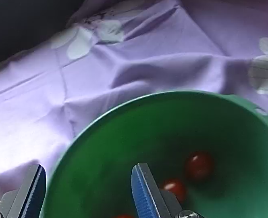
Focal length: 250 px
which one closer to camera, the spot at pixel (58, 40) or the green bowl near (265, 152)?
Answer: The green bowl near (265, 152).
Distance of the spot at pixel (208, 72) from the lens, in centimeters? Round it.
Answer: It's 32 cm away.
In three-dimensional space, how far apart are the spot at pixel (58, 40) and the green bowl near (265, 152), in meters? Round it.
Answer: Estimated: 0.45 m.
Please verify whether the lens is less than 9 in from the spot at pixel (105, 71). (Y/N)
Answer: N
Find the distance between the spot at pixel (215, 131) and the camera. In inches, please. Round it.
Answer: Estimated at 9 in.
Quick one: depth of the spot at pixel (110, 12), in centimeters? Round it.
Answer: Maybe 50 cm.
